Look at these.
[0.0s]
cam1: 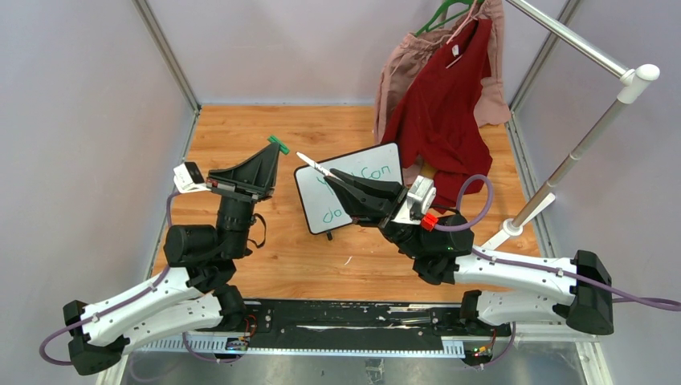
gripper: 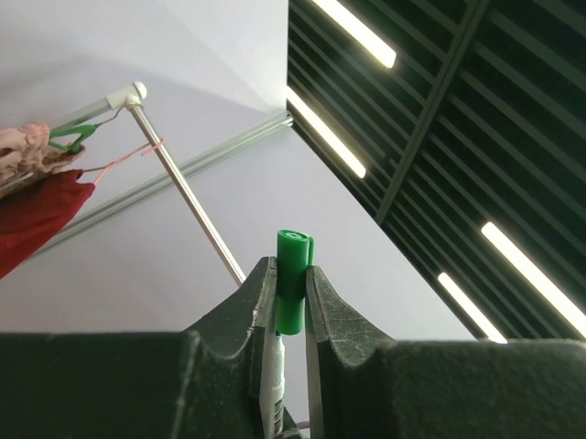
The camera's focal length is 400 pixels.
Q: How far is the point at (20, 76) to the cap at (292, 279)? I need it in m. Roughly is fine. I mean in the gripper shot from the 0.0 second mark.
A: 0.7 meters
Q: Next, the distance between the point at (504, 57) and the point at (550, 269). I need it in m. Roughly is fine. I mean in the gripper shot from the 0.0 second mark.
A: 1.1 meters
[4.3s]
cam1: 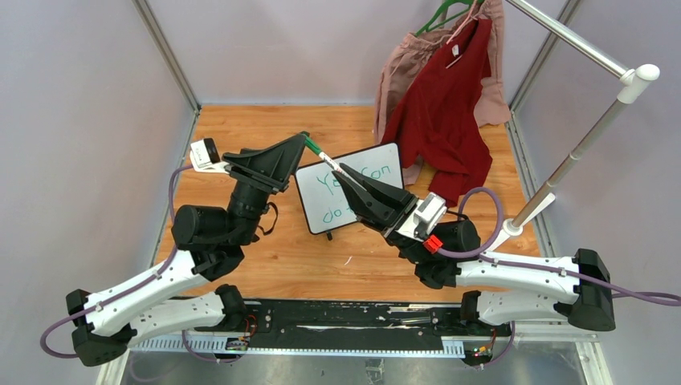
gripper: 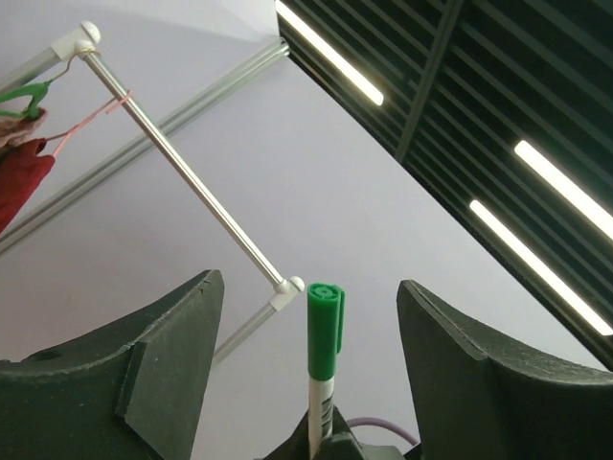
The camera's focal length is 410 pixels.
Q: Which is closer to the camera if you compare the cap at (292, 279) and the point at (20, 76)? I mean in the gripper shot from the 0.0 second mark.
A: the cap at (292, 279)
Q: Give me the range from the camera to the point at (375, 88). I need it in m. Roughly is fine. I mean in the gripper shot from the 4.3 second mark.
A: 2.7 meters
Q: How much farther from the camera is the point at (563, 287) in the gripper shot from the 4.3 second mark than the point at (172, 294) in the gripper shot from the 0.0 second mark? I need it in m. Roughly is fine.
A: 1.6 meters
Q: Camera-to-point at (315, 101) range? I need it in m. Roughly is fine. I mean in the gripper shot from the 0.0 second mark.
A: 3.0 meters
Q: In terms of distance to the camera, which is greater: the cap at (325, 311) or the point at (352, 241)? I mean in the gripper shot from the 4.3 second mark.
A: the point at (352, 241)
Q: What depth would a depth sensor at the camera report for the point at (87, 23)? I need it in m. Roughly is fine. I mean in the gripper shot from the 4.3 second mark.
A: 0.6 meters
